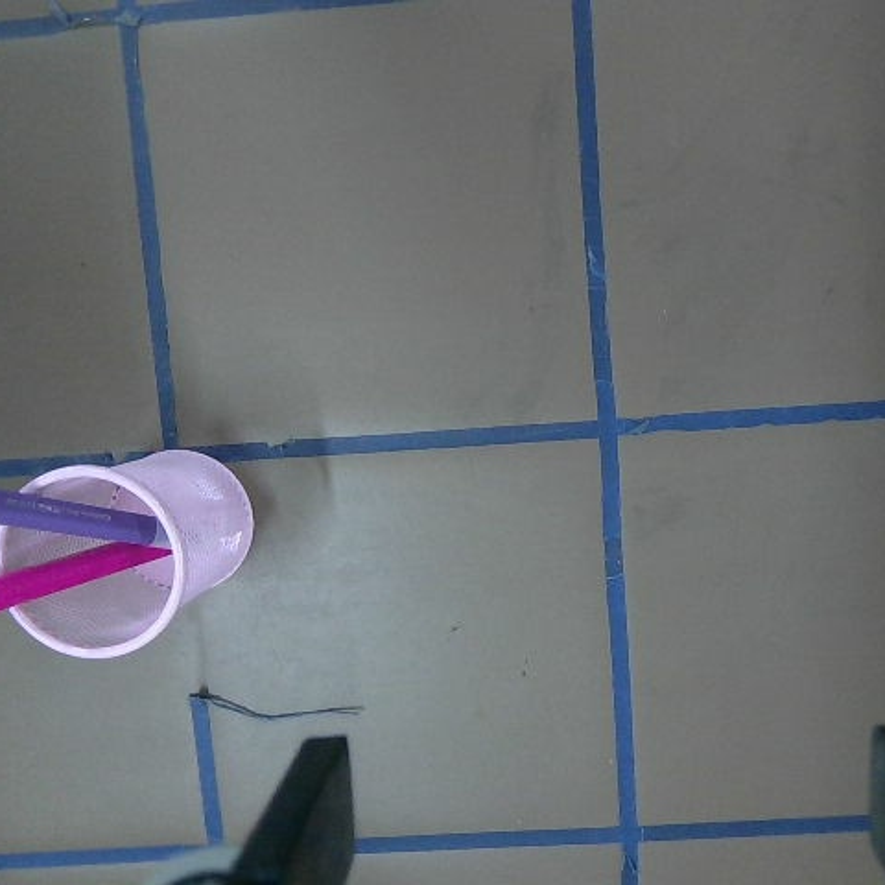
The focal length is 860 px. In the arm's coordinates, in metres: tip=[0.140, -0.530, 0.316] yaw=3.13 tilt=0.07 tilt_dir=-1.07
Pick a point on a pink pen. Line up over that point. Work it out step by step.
Pink pen: at (4, 590)
Going straight down, the gripper lands at: (585, 515)
Gap right in the picture ~ -0.260 m
Gap up in the picture ~ -0.013 m
Picture right, in the arm's axes = (cos(yaw), sin(yaw)) = (cos(3.13), sin(3.13)) = (-1.000, 0.012)
Picture up, in the arm's axes = (-sin(yaw), cos(yaw)) = (-0.012, -1.000)
Move = gap right * picture right + gap up * picture up = -0.260 * (-1.000, 0.012) + (-0.013) * (-0.012, -1.000) = (0.260, 0.010) m
Target = tip + move = (0.140, -0.530) + (0.260, 0.010) = (0.400, -0.520) m
Distance to move = sqrt(0.260**2 + 0.010**2) = 0.260 m
Lined up before moving (within 0.02 m)? 0.260 >= 0.02, so no
